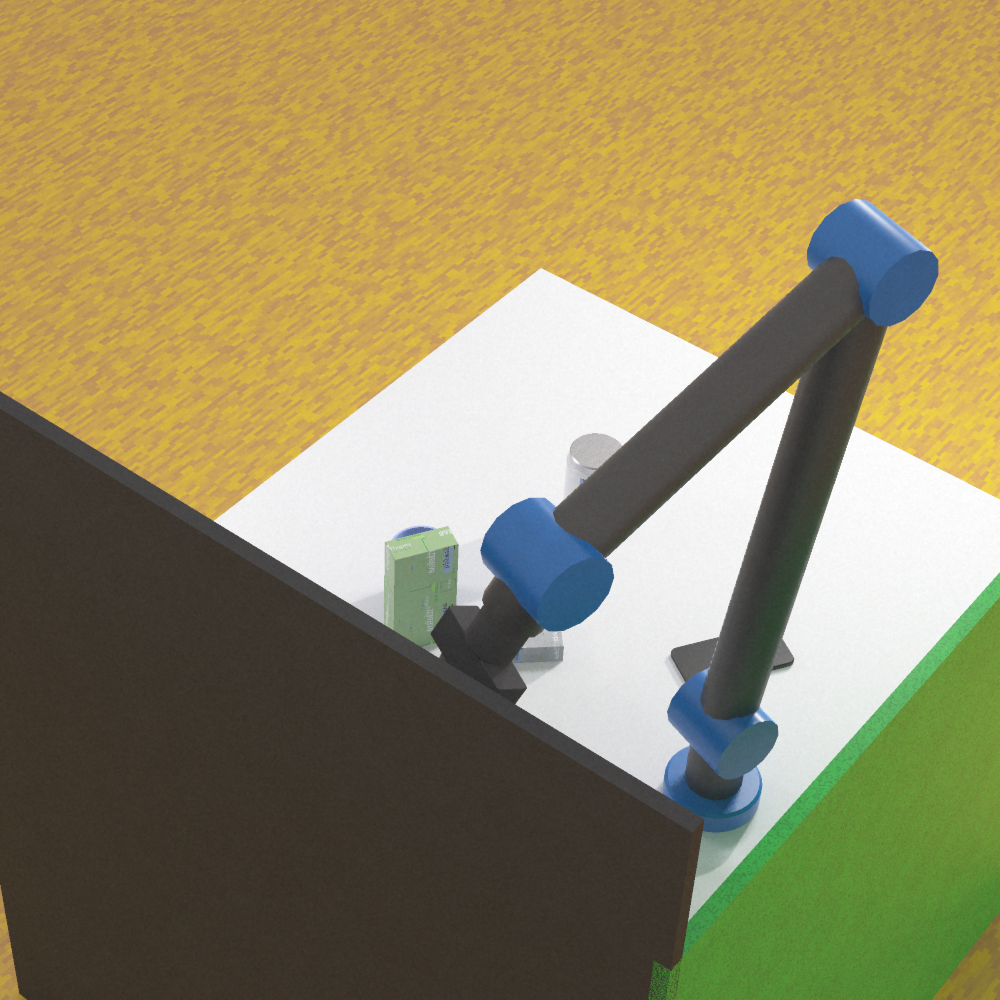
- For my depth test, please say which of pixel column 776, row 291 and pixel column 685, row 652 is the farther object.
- Pixel column 776, row 291
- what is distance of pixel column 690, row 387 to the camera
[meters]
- 2.34 m
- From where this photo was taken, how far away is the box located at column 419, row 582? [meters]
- 2.97 m
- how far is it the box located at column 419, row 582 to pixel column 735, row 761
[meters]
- 0.48 m
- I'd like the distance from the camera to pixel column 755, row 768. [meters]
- 2.89 m
